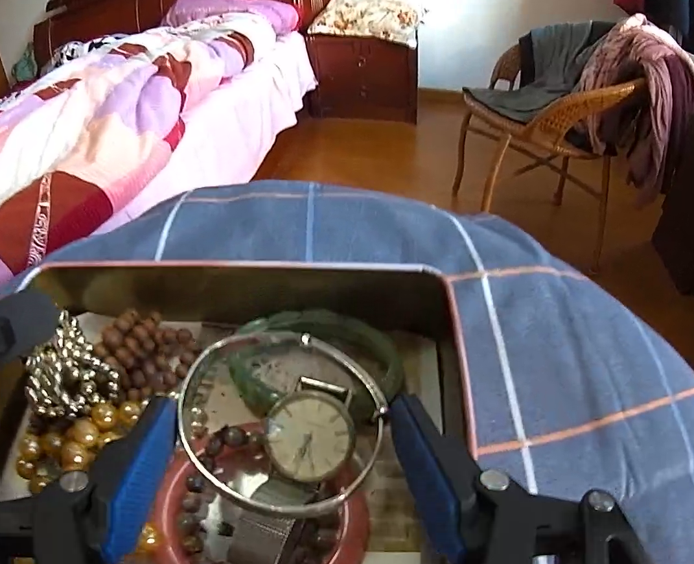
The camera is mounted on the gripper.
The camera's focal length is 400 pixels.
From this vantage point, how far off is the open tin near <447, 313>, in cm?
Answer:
Roughly 14.6 centimetres
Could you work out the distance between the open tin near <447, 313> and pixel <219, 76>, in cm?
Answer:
Roughly 110.8 centimetres
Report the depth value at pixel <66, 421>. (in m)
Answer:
Roughly 0.120 metres
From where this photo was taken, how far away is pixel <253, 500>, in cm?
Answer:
Roughly 10.1 centimetres
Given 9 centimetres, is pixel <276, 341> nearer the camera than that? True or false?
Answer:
False
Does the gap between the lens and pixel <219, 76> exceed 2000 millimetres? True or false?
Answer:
False
